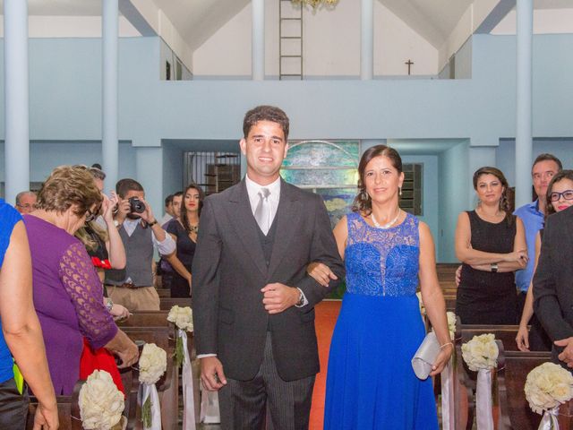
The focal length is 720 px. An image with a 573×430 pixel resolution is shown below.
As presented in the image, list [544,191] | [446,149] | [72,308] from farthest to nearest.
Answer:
[446,149] > [544,191] > [72,308]

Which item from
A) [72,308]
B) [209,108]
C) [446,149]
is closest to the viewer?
[72,308]

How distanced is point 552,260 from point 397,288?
2.11 feet

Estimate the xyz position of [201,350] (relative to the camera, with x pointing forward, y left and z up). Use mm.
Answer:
(2689, 316, -506)

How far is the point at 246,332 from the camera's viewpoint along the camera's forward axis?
107 inches

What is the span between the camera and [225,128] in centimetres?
1398

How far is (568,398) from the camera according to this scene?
8.91ft

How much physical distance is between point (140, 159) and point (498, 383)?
11690mm

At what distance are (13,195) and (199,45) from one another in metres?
11.8

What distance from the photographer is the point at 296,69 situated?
18.5m

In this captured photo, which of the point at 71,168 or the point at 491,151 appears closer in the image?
the point at 71,168

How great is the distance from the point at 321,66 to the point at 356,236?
1585 cm

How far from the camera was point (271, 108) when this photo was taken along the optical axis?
107 inches

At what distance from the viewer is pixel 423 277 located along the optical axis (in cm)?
311

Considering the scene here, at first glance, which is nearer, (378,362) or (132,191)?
(378,362)

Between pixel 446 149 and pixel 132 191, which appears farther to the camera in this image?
pixel 446 149

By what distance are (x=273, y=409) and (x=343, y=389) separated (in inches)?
16.9

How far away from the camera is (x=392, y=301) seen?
10.1 feet

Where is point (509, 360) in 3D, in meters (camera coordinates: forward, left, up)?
(3.61, -1.12, -0.73)

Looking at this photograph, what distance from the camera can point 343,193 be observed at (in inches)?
579

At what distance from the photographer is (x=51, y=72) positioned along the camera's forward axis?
14.1m

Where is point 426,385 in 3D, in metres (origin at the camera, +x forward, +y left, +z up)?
(3.01, -0.59, -0.71)

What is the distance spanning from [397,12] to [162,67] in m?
6.69
